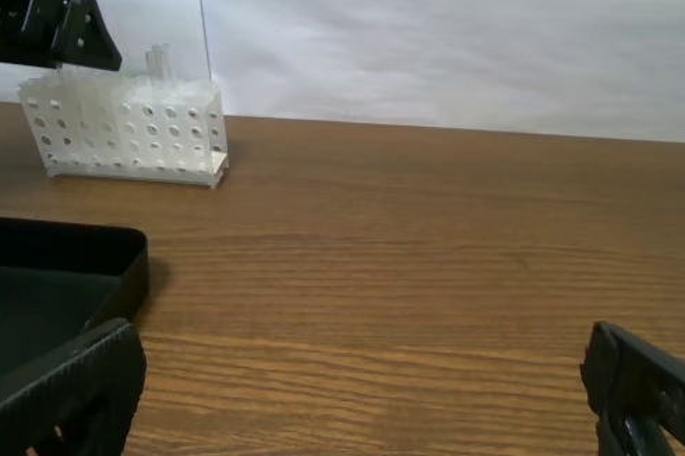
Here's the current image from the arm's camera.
Question: Measured horizontally, which side edge of the photo is a shorter distance from the white perforated rack located at column 123, row 127: left or right?
Answer: left

Question: If this photo were printed as a transparency, would the tray located at column 24, row 280 appear on the left or right when viewed face-down?
Answer: right

